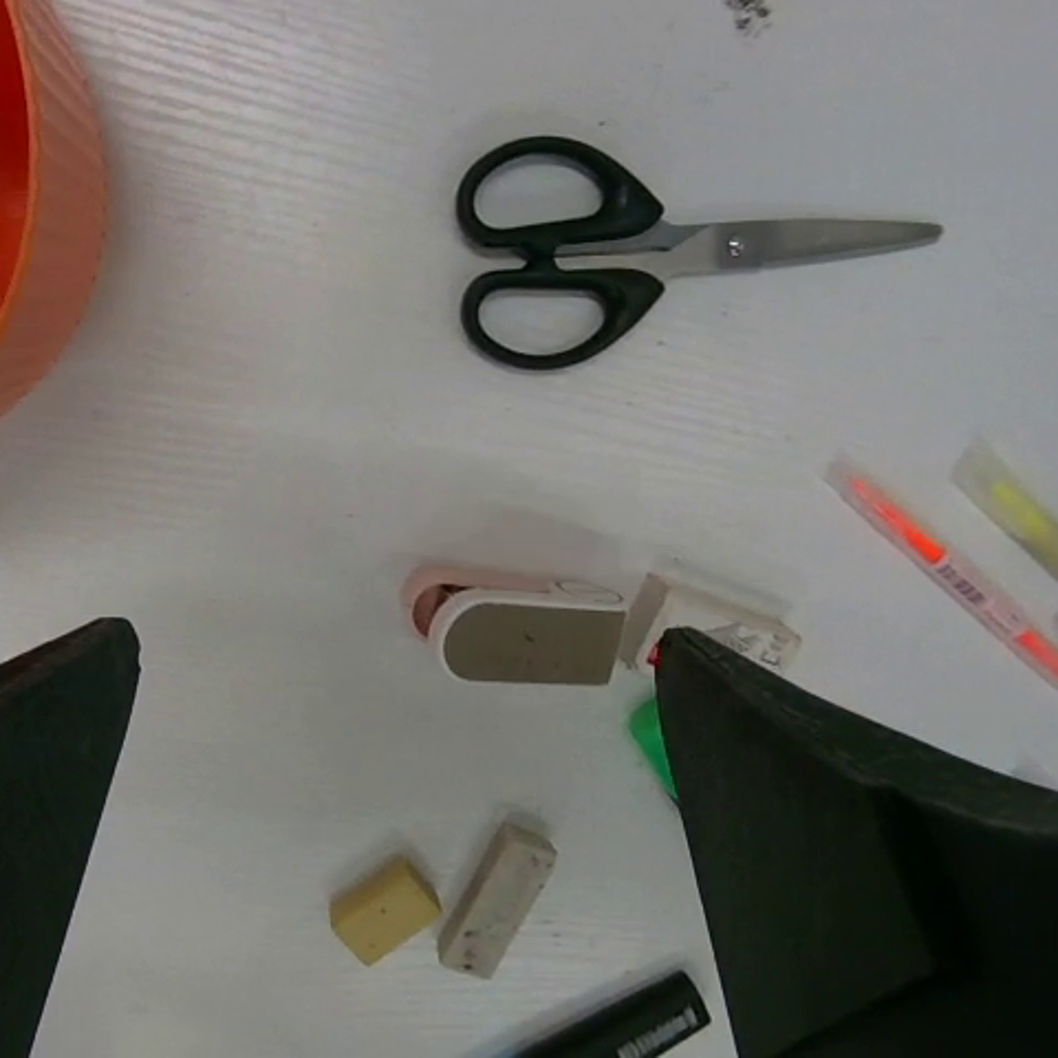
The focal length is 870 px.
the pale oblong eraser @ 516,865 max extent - 5.5 cm
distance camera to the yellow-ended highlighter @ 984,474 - 29.7 cm
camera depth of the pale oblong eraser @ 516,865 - 29.4 cm
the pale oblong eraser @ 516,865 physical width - 2.2 cm
